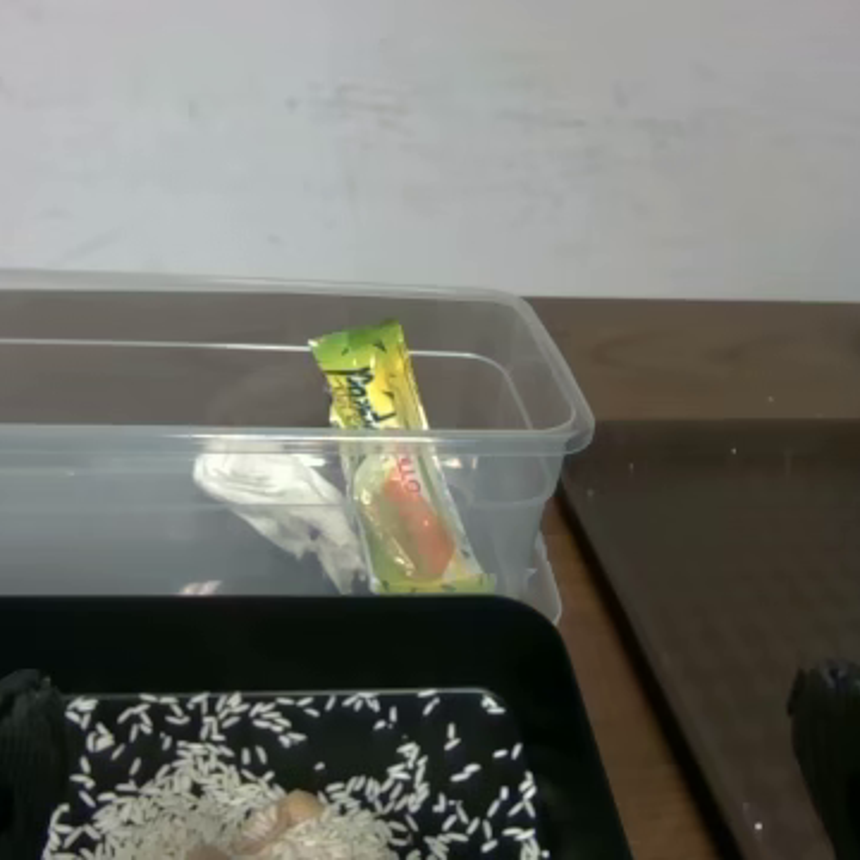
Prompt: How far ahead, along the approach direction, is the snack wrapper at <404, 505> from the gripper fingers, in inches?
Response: To be level with the snack wrapper at <404, 505>, the gripper must still advance 6.5 in.

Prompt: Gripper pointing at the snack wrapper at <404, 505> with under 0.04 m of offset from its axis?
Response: nope

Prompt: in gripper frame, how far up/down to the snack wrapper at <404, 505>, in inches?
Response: The TCP, moving up or down in gripper coordinates to center on the snack wrapper at <404, 505>, needs to go 2.9 in down.

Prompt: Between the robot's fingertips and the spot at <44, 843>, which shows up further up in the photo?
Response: The robot's fingertips are further up in the photo.

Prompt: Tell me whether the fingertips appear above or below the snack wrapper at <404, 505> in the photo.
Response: In the photo, the fingertips are below the snack wrapper at <404, 505>.

